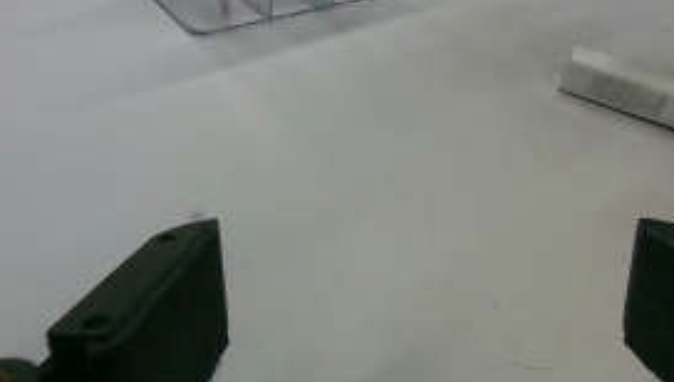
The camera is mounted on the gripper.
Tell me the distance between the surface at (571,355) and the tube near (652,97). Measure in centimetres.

My estimate is 16.3 cm.

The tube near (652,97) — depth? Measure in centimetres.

About 26.2 cm from the camera.

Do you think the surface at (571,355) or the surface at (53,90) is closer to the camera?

The surface at (571,355) is nearer the lens.

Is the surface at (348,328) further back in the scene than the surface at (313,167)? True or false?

False

